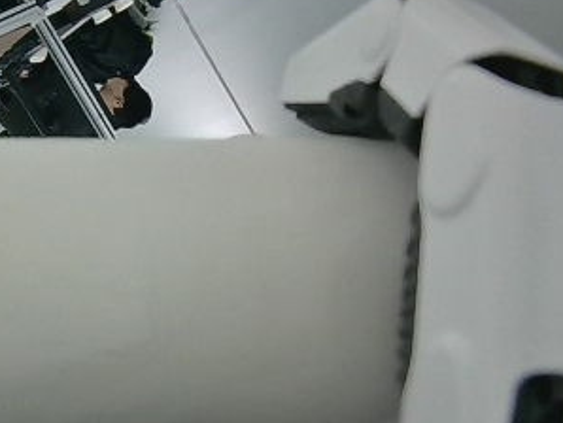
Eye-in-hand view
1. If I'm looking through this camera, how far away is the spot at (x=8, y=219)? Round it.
4 inches
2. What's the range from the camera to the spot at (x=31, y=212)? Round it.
4 inches
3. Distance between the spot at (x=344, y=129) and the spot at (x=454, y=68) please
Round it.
1 inch
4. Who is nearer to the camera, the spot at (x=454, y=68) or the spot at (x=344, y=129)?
The spot at (x=454, y=68)
